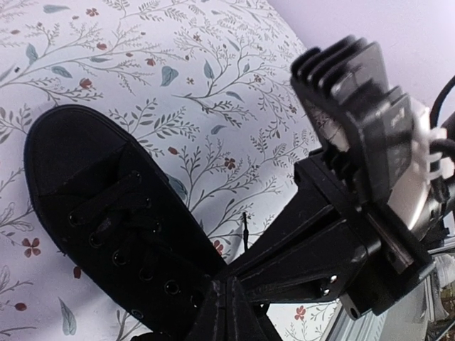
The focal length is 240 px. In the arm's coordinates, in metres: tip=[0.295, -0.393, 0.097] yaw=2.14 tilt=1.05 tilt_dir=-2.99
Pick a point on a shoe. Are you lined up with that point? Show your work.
Shoe: at (104, 202)
Going straight down, the gripper lands at: (184, 287)
Offset right in the image ~ -0.049 m
Offset up in the image ~ 0.041 m
Image right, in the arm's axes = (cos(yaw), sin(yaw)) = (cos(2.14), sin(2.14)) = (-0.539, 0.842)
Image up, in the arm's axes = (-sin(yaw), cos(yaw)) = (-0.842, -0.539)
Move = offset right * image right + offset up * image up = -0.049 * (-0.539, 0.842) + 0.041 * (-0.842, -0.539) = (-0.008, -0.063) m
New position = tip + move = (0.295, -0.393) + (-0.008, -0.063) = (0.287, -0.456) m
Length of the move = sqrt((-0.008)**2 + (-0.063)**2) = 0.064 m
Lined up (within 0.02 m)? 0.064 >= 0.02, so no
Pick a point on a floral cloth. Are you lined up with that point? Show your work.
Floral cloth: at (190, 74)
Going straight down, the gripper lands at: (184, 287)
Offset right in the image ~ 0.013 m
Offset up in the image ~ 0.216 m
Image right, in the arm's axes = (cos(yaw), sin(yaw)) = (cos(2.14), sin(2.14)) = (-0.539, 0.842)
Image up, in the arm's axes = (-sin(yaw), cos(yaw)) = (-0.842, -0.539)
Move = offset right * image right + offset up * image up = 0.013 * (-0.539, 0.842) + 0.216 * (-0.842, -0.539) = (-0.189, -0.105) m
New position = tip + move = (0.295, -0.393) + (-0.189, -0.105) = (0.106, -0.498) m
Length of the move = sqrt((-0.189)**2 + (-0.105)**2) = 0.216 m
Lined up (within 0.02 m)? 0.216 >= 0.02, so no
